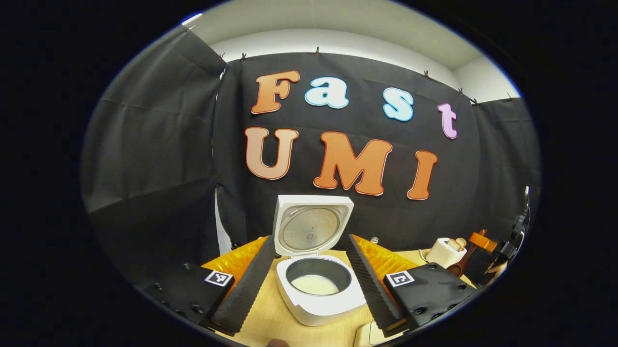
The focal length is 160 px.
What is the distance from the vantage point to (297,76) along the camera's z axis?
2.238 ft

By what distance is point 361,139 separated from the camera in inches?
26.58

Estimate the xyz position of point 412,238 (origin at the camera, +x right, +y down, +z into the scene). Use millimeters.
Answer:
(618, 429, 694)

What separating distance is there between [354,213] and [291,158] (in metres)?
0.438

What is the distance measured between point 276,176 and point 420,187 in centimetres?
77.1

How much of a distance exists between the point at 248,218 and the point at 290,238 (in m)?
0.619

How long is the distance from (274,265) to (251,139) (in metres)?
0.713

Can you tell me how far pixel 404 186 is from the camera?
0.677 m

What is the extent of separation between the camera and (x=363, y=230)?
72.7 centimetres

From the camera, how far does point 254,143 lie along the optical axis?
0.767 meters

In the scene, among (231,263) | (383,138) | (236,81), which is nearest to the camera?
(231,263)

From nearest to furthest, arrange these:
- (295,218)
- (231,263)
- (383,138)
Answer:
(231,263), (295,218), (383,138)

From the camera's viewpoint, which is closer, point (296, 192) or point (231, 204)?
point (296, 192)

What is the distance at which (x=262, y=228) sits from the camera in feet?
2.861

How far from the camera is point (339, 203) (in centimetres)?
40.5

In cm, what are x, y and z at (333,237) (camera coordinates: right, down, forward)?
(8.1, 23.1, 45.6)

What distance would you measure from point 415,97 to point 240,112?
3.348 ft

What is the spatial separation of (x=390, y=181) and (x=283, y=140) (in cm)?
57.3

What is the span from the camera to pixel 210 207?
779mm

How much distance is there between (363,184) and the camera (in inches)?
27.48

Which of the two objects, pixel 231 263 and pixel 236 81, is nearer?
pixel 231 263

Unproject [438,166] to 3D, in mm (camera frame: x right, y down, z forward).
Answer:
(724, -57, 634)
